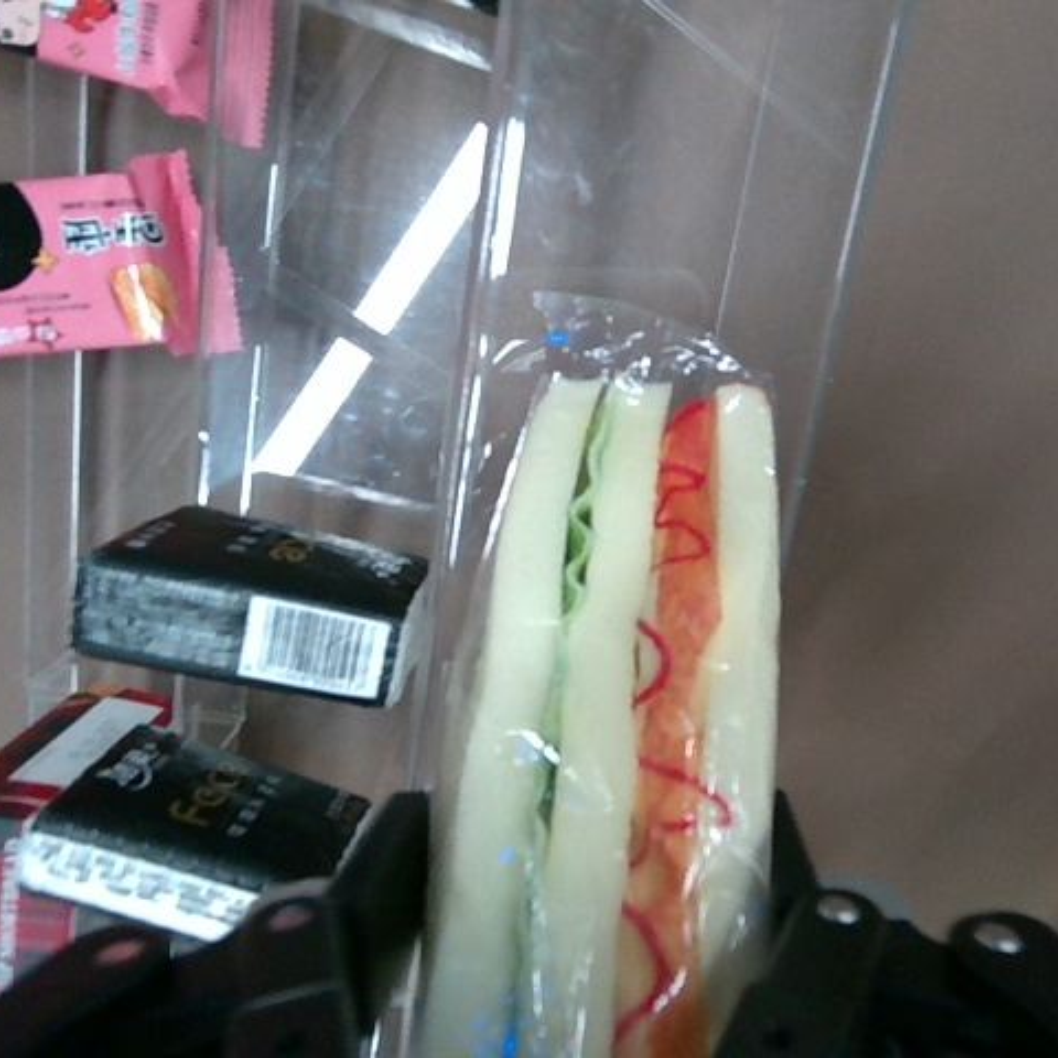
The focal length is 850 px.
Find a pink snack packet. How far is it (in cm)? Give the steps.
Position in the image: (62, 263)
Opposite edges: (83, 177), (87, 346)
Size in pixels = sqrt((87 - 83)^2 + (346 - 177)^2) = 169 px
Real size ≈ 4.8 cm
Distance = focal length * real size / size in pixels = 850 * 4.8 / 169 = 24.1 cm
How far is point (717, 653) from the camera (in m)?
0.142
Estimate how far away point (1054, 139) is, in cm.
31.3
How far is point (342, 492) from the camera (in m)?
0.332
